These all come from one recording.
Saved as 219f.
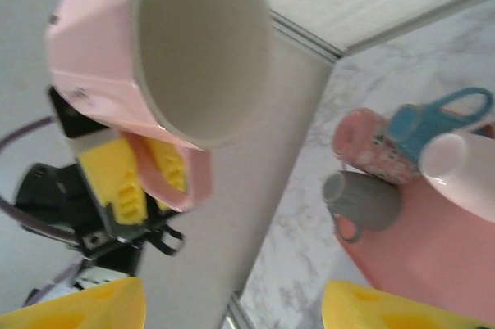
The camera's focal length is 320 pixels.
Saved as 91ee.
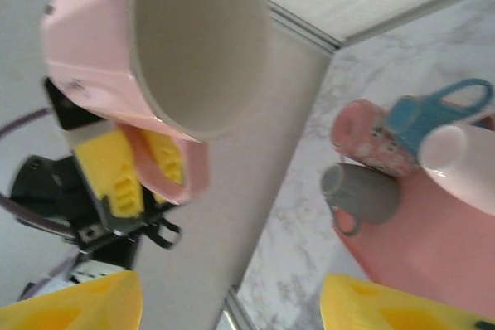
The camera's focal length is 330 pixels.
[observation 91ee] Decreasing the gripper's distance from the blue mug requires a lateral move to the right.
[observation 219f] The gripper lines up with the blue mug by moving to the right.
